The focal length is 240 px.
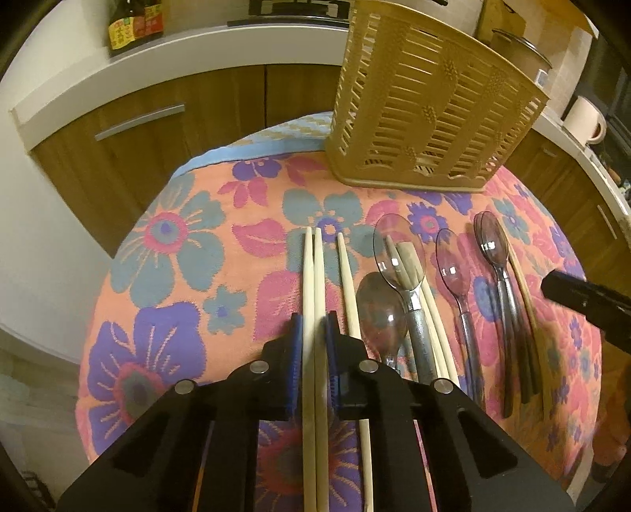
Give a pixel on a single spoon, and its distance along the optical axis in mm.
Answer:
(453,268), 163 mm

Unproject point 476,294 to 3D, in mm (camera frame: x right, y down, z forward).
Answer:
(124, 25, 155)

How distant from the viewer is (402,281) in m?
0.149

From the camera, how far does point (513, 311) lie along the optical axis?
14.7cm

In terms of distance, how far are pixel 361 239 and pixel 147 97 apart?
305 mm

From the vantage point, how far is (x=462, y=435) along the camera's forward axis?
4.3 centimetres

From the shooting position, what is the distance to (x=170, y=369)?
106 mm

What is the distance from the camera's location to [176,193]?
0.537ft

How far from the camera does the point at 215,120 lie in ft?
0.871

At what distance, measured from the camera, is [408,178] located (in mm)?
190

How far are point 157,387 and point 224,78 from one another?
12.35 inches

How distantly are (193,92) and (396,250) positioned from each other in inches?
11.54

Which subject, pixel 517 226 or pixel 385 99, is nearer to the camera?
pixel 385 99

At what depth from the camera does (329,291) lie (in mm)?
143

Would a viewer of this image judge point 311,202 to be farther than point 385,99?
Yes

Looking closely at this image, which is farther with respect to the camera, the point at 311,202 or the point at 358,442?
the point at 311,202

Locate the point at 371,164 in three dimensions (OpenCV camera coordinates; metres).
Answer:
(0.044, -0.076, 0.176)

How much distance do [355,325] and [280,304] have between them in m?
0.043
